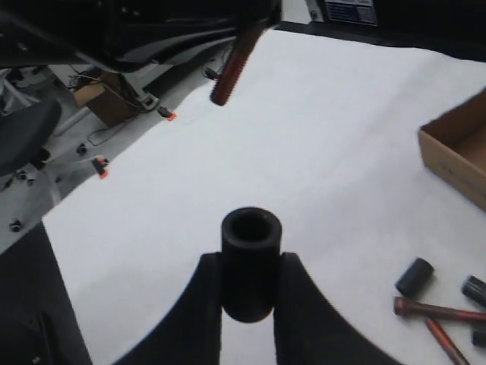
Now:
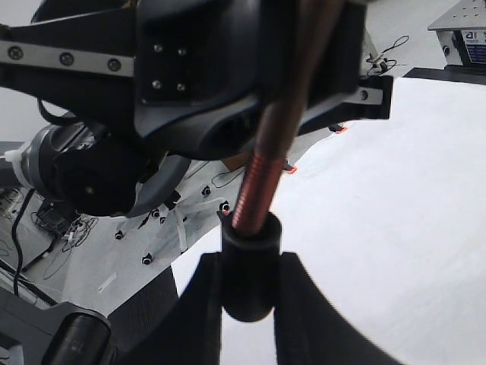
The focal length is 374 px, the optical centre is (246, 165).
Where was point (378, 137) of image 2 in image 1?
[252, 83]
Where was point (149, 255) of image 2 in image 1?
[17, 221]
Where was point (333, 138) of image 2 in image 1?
[211, 84]
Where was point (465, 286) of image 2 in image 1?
[317, 204]
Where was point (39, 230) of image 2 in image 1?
out of view
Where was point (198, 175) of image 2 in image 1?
[71, 132]
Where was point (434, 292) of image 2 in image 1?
[293, 212]
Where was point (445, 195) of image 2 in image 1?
[304, 132]
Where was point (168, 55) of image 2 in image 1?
moved
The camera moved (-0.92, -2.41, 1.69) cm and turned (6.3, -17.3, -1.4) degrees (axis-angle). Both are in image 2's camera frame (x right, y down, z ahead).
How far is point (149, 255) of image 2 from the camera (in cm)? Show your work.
In image 1: (17, 221)
Lens distortion: small
With the camera's turn undone = (17, 221) rotated by (-6.3, 17.3, 1.4) degrees = (147, 251)
Shift in y = 251 - 255 = -4 px, too small to triangulate
Estimated depth: about 260.2 cm
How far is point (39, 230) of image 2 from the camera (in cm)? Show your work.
In image 1: out of view, so can't triangulate
Estimated depth: about 374.0 cm
